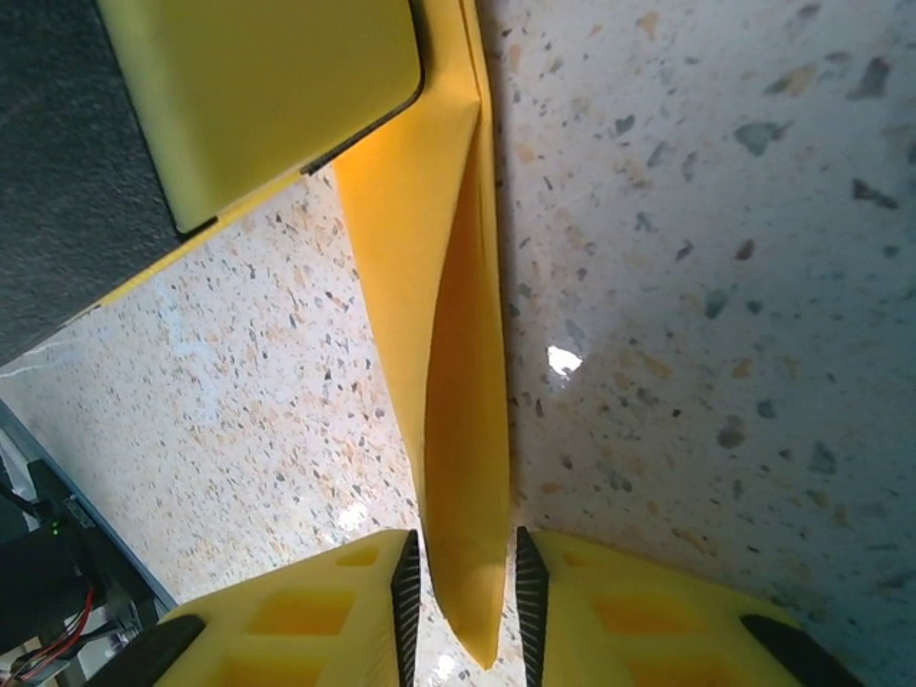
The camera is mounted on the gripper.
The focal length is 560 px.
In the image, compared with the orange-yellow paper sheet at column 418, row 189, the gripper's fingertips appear lower.
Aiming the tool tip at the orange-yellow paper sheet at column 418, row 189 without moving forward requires 0.8 centimetres left and 5.6 centimetres up.
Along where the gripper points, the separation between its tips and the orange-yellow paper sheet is 1.8 centimetres.
